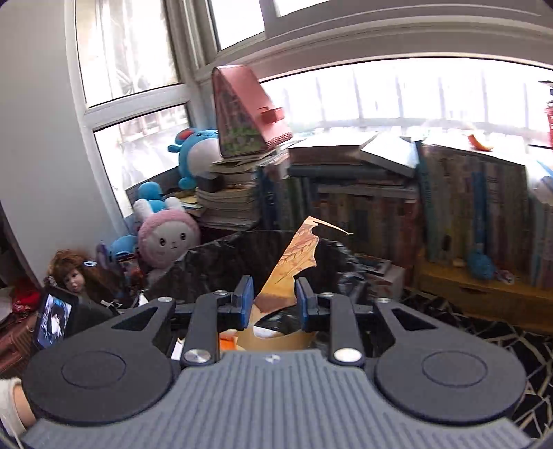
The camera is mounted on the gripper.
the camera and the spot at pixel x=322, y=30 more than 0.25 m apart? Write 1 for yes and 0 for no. 1
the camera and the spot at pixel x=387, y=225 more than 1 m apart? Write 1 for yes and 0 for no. 0
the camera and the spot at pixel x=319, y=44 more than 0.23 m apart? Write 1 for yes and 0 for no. 1
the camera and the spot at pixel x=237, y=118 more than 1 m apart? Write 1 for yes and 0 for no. 0
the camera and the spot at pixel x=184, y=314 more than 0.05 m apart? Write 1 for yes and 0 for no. 1
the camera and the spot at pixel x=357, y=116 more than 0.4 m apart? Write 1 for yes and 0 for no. 1
